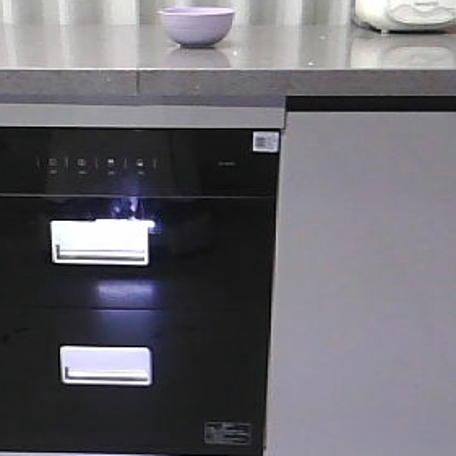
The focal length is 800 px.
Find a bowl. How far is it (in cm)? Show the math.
Pixel: (195, 26)
Edges: (164, 26), (231, 26)
Span in the image = 231 - 164 = 67 px
True span ≈ 11.3 cm
Distance from the camera = focal length * true span / span in the image = 800 * 11.3 / 67 = 134.9 cm
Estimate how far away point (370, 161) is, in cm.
124.4
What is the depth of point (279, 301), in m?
1.365
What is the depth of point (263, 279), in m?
1.348
